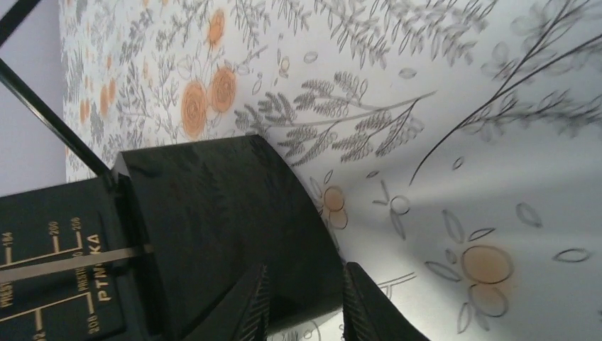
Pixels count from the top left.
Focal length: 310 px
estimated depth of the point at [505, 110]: 8.1 cm
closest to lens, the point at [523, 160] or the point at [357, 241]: the point at [523, 160]
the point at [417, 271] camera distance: 10.0 cm
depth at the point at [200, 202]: 11.7 cm
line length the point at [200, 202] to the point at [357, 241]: 6.2 cm
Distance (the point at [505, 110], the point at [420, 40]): 3.4 cm
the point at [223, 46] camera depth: 18.1 cm
